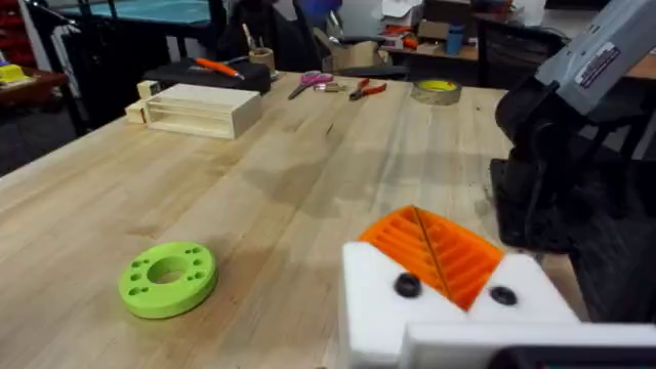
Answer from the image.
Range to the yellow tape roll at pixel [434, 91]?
~79.7 centimeters

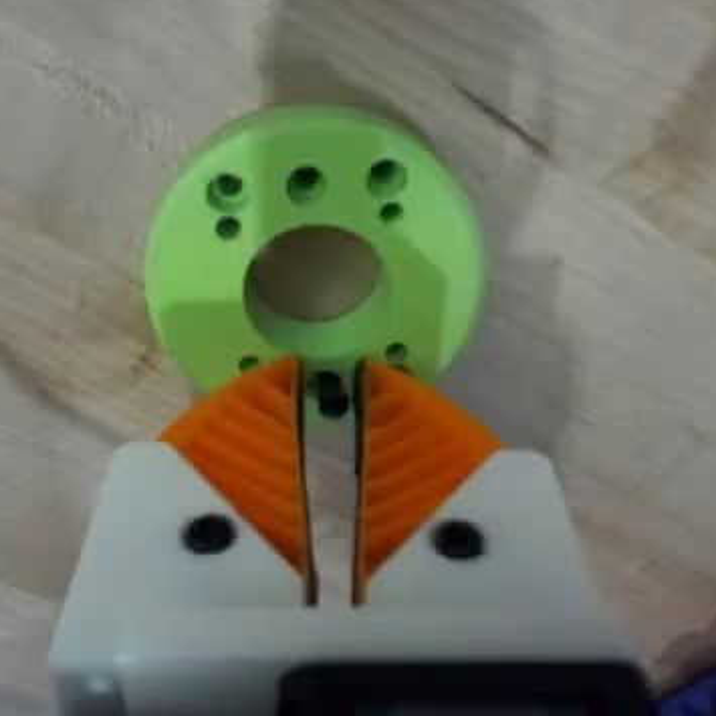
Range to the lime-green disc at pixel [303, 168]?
~17.9 centimeters

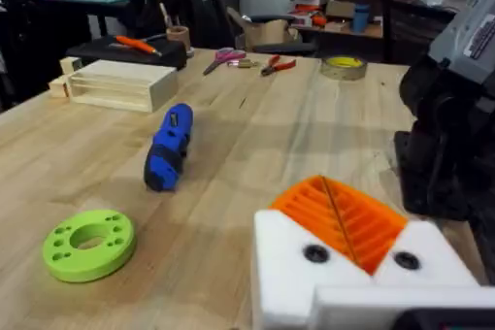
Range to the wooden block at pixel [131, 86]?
~65.2 centimeters

